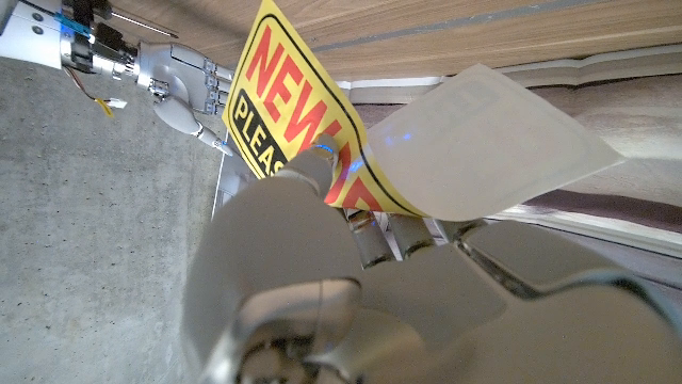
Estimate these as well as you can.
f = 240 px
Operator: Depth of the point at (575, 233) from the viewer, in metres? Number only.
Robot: 0.398
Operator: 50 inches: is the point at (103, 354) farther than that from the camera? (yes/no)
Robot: no
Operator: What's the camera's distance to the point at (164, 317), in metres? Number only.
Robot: 0.906
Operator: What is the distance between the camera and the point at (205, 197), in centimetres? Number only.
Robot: 97.3
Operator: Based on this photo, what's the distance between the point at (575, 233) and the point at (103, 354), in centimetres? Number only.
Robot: 128.4
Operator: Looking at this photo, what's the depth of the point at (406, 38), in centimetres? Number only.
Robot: 41.4
